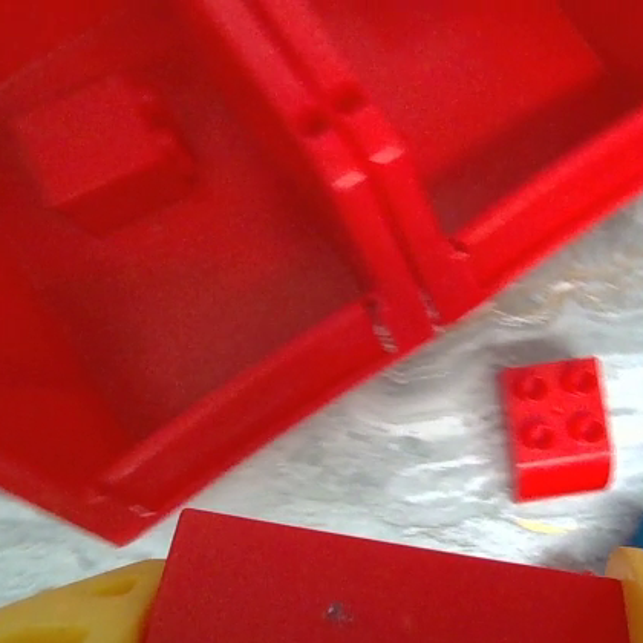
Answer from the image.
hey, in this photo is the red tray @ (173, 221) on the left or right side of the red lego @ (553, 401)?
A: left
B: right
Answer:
A: left
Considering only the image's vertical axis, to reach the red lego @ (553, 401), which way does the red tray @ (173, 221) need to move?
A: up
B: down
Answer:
B: down
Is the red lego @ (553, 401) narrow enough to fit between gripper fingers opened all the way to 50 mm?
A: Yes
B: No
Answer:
A: Yes
